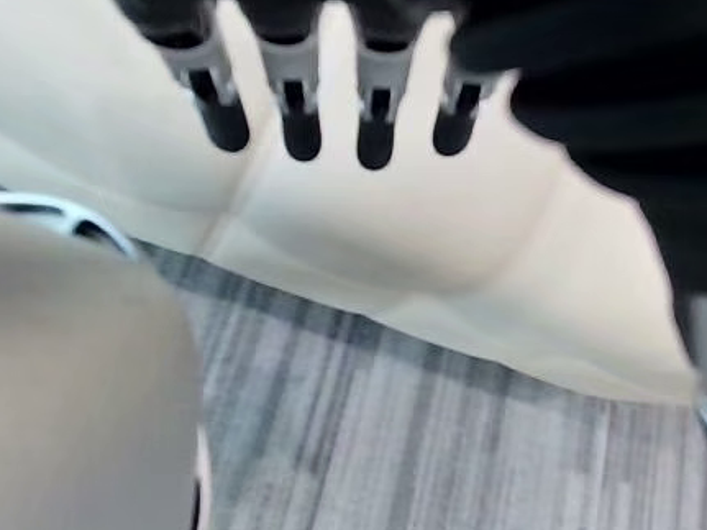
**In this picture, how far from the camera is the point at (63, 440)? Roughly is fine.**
About 5 inches.

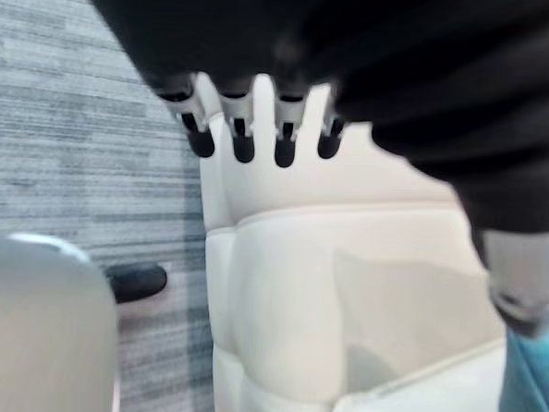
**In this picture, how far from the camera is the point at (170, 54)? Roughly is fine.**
About 3 inches.

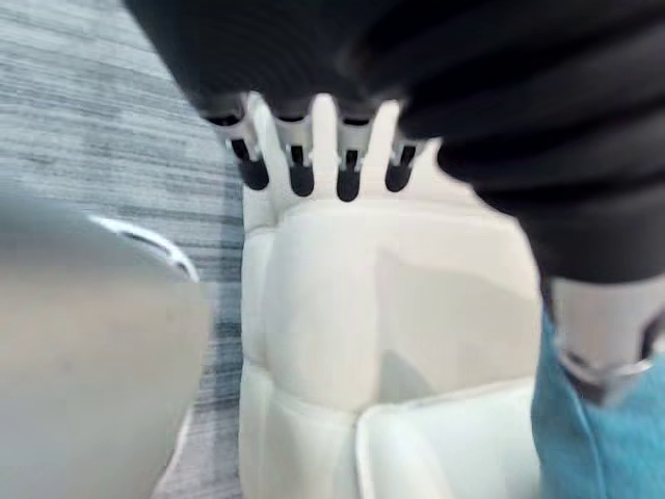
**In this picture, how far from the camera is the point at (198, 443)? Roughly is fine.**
About 21 inches.

